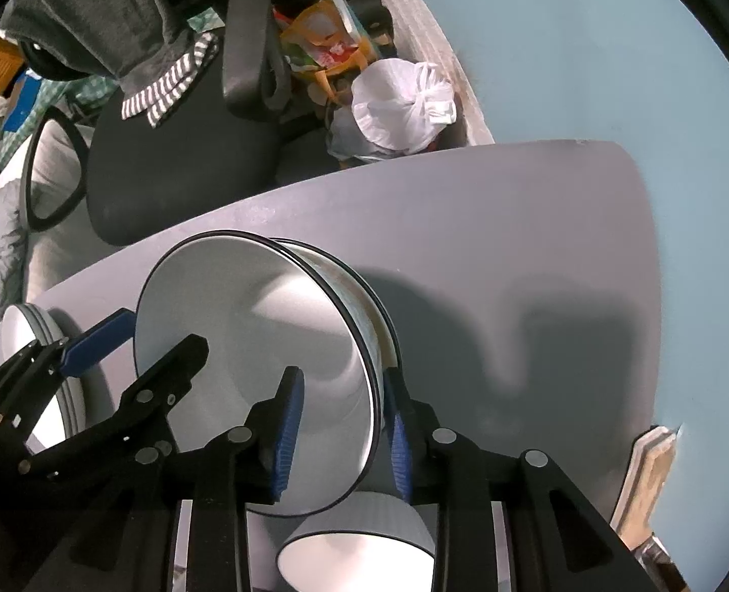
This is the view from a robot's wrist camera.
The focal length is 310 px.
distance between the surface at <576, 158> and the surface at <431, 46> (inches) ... 21.8
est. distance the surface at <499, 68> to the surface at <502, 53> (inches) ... 1.1
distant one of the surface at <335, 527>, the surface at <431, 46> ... surface at <431, 46>
